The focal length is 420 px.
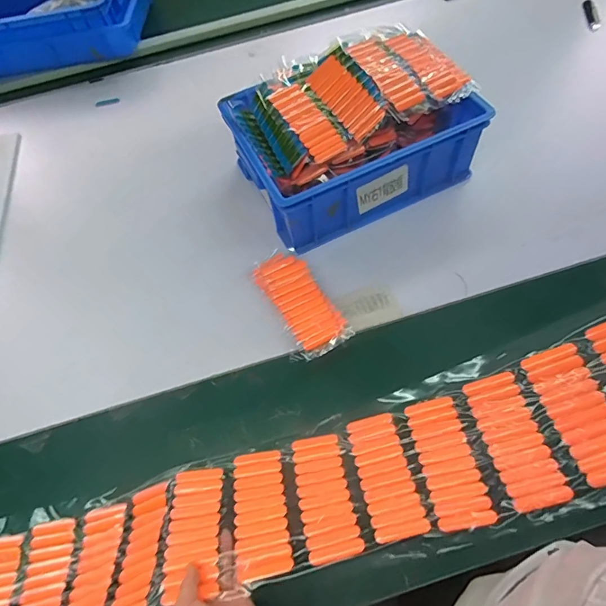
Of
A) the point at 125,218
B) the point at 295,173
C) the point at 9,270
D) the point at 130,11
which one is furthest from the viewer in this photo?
the point at 130,11

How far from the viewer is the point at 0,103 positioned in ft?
3.67

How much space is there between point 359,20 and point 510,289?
89.8 centimetres

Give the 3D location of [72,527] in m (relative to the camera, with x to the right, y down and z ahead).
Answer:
(-0.326, 0.319, 0.599)

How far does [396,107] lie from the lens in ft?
2.32

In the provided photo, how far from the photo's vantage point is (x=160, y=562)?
1.618 feet

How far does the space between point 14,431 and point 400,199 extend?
0.84 m

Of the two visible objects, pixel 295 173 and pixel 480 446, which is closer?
pixel 480 446

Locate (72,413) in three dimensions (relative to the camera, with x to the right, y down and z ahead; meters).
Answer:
(-0.460, 0.220, 0.845)

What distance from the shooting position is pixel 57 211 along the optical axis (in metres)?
0.94

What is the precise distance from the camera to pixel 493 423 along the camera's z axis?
527mm

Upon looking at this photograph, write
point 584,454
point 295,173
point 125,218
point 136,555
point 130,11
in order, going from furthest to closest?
point 130,11 → point 125,218 → point 295,173 → point 136,555 → point 584,454

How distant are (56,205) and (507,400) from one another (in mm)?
973

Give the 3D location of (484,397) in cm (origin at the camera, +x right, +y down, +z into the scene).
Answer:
(23.3, 12.2, 54.2)

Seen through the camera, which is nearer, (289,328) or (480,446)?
(480,446)

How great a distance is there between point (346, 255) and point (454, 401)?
0.43m

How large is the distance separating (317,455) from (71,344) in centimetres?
59.1

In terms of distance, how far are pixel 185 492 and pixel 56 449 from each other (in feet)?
0.82

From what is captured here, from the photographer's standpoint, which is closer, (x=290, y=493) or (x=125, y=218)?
(x=290, y=493)

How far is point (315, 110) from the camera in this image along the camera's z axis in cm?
73.5

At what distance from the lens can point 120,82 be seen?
42.92 inches

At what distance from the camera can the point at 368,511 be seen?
505 millimetres

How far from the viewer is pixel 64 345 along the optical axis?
2.827ft
